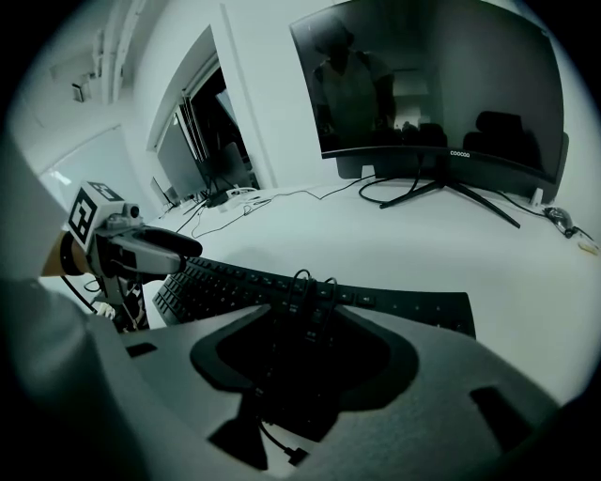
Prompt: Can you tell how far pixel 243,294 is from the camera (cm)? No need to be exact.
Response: Somewhere near 15 centimeters.

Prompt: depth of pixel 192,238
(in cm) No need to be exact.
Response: Maybe 41 centimeters.

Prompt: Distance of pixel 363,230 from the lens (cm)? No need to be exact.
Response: Looks like 24 centimeters.

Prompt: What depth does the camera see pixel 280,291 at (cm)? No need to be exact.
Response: Somewhere near 14 centimeters.

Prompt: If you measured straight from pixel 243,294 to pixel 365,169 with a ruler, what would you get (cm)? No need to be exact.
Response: About 43 centimeters.

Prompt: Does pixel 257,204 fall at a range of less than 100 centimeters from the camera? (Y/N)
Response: Y

